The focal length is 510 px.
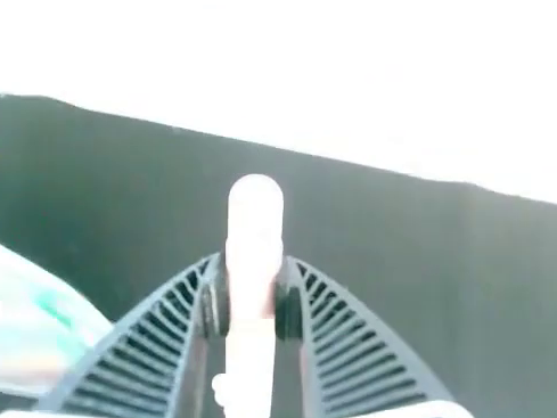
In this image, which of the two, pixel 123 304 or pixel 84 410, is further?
pixel 123 304

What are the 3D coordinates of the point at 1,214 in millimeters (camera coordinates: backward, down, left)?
(-428, 4, 227)

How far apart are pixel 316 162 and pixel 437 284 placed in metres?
0.158

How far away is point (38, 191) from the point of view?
1.455ft

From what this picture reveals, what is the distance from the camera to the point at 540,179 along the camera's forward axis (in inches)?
19.98

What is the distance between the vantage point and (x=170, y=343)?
4.00 inches

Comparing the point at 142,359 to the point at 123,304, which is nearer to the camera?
the point at 142,359

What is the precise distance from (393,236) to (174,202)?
19.5 cm

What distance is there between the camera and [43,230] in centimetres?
42.3

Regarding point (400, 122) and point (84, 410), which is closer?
point (84, 410)

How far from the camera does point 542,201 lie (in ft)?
1.604

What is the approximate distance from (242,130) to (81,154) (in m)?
0.150

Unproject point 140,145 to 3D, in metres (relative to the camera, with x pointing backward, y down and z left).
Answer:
(-0.484, -0.060, 0.130)

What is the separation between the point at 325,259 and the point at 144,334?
0.335 metres

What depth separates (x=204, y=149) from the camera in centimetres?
48.8

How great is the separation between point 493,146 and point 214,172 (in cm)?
29.0

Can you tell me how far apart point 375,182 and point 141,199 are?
0.214m

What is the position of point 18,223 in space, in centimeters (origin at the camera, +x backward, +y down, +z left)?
(-42.5, 1.2, 21.2)

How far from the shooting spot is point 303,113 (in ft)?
1.689

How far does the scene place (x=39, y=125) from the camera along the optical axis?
0.485 meters

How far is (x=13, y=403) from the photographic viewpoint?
0.353 metres
